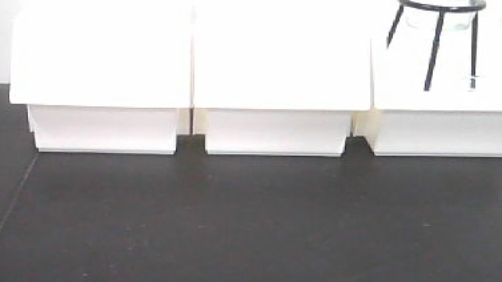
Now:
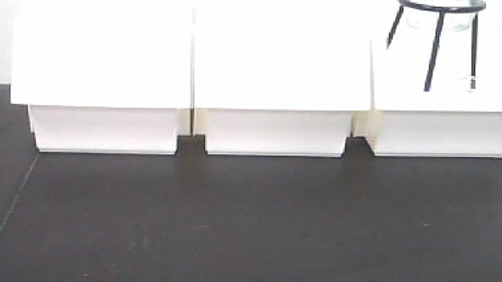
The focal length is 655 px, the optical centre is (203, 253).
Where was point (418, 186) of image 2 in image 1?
[418, 186]
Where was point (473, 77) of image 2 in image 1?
[473, 77]
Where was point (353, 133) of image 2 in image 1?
[353, 133]
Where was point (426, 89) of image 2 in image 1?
[426, 89]
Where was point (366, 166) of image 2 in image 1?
[367, 166]
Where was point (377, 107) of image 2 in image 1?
[377, 106]
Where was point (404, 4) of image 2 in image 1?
[403, 4]
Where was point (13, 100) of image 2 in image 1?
[13, 99]
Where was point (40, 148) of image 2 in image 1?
[39, 148]
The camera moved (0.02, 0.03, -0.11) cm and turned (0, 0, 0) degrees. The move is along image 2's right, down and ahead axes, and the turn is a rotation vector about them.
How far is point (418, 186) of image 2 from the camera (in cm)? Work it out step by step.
Match in image 1: (418, 186)
Lens distortion: small
With the camera's turn undone = (418, 186) rotated by (0, 0, 0) degrees = (418, 186)
Disparity in x = 418 − 418 = 0 px, too small to triangulate
Depth ≈ 57.0 cm
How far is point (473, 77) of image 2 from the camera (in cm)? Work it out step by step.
Match in image 1: (473, 77)
Lens distortion: small
With the camera's turn undone = (473, 77) rotated by (0, 0, 0) degrees = (473, 77)
Disparity in x = 473 − 473 = 0 px, too small to triangulate
Depth ≈ 65.1 cm
